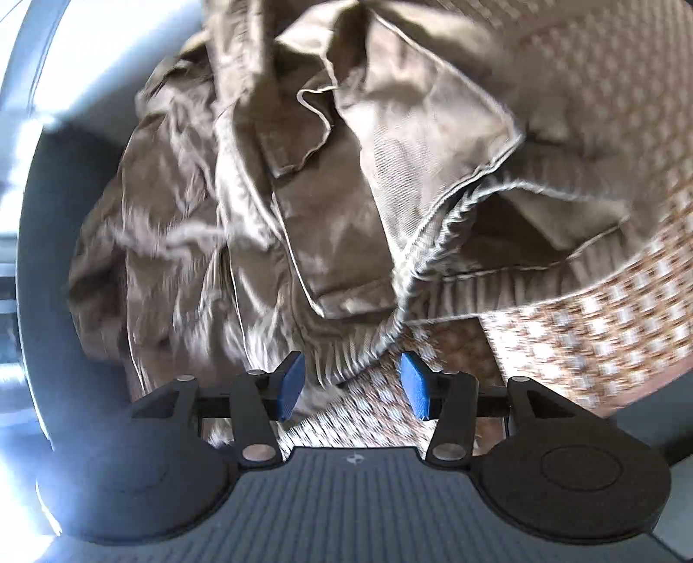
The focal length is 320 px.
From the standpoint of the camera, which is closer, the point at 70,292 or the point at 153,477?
the point at 153,477

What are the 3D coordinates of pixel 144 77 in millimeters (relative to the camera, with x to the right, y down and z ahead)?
(-447, -476, 497)

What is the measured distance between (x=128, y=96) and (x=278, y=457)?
0.835 metres

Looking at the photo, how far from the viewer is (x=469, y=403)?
77 millimetres

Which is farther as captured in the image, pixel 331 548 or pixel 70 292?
pixel 70 292

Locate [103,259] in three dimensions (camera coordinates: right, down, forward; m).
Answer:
(-0.415, -0.057, 0.439)

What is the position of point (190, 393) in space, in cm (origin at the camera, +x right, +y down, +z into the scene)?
(-4.4, 2.8, 8.0)

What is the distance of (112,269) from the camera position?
1.507ft

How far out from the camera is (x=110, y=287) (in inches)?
18.28

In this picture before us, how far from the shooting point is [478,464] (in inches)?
2.11

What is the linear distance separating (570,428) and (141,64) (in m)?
0.824

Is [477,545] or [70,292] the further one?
[70,292]

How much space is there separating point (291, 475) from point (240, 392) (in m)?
0.038

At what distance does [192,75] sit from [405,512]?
1.602ft

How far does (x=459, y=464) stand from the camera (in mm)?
54

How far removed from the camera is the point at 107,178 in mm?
588

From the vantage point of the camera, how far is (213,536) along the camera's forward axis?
3.6 centimetres

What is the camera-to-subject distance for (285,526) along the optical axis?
0.134 ft

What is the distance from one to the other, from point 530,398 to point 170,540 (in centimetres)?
9.2

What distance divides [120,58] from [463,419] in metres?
0.810

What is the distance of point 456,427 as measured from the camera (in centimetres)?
6.6
